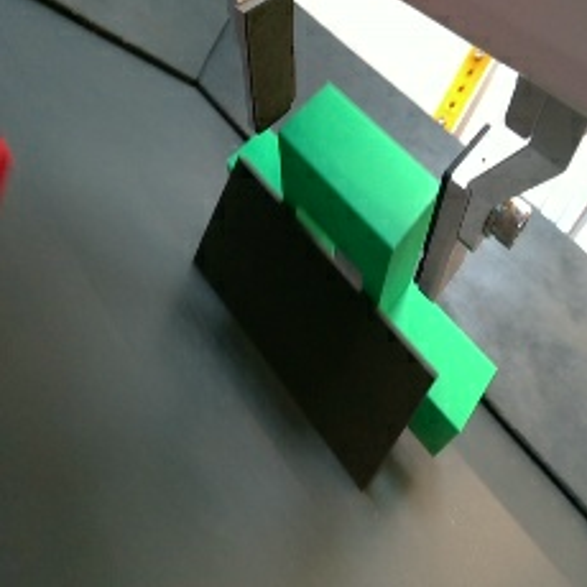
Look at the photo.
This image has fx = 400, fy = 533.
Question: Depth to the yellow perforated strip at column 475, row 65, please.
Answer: Around 53.8 centimetres

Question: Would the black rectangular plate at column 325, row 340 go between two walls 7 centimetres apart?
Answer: Yep

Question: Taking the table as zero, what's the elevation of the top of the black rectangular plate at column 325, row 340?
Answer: Around 4.5 centimetres

